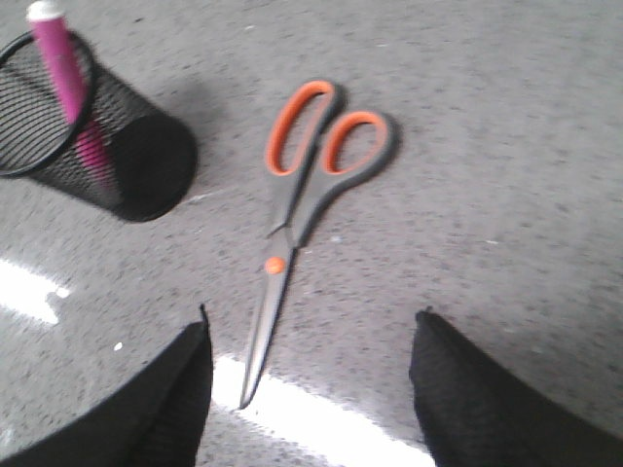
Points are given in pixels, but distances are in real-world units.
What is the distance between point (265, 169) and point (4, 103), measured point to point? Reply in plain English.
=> Roughly 15.5 cm in a straight line.
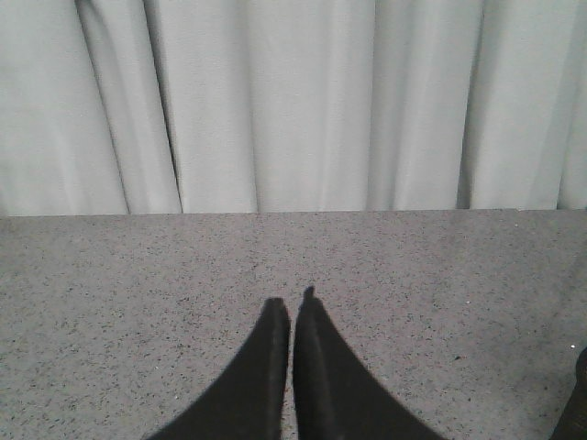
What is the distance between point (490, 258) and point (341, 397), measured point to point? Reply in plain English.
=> Roughly 54.4 cm in a straight line.
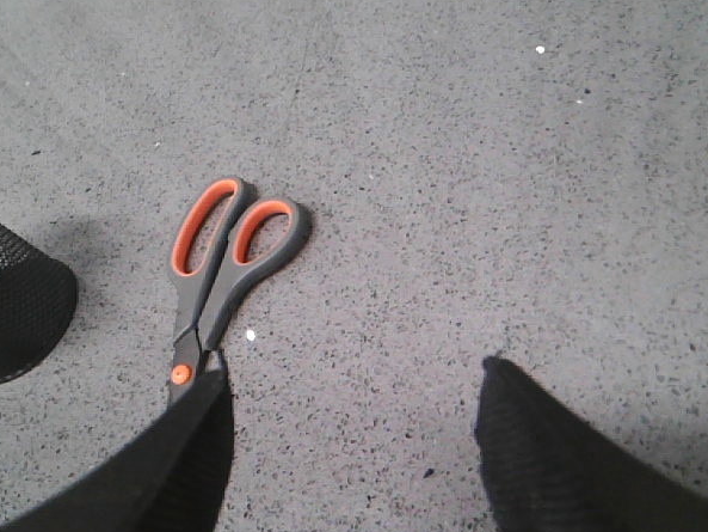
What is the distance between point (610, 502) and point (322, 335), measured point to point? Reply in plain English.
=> Roughly 23.0 cm in a straight line.
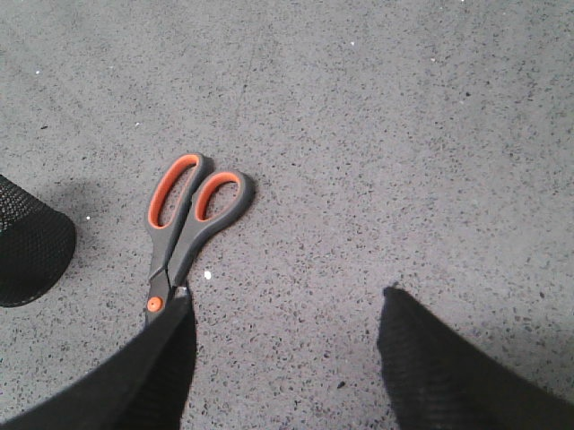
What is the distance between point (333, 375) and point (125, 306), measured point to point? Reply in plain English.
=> Roughly 15.2 cm in a straight line.
